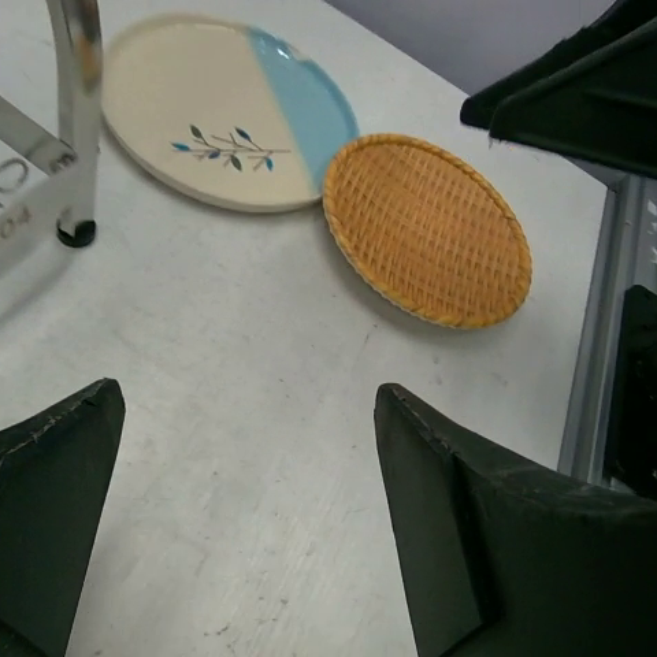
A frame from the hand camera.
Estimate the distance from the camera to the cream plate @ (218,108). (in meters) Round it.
0.41

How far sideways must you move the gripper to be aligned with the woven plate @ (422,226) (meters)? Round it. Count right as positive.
0.13

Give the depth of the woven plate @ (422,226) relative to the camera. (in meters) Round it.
0.42

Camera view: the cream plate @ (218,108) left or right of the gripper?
left

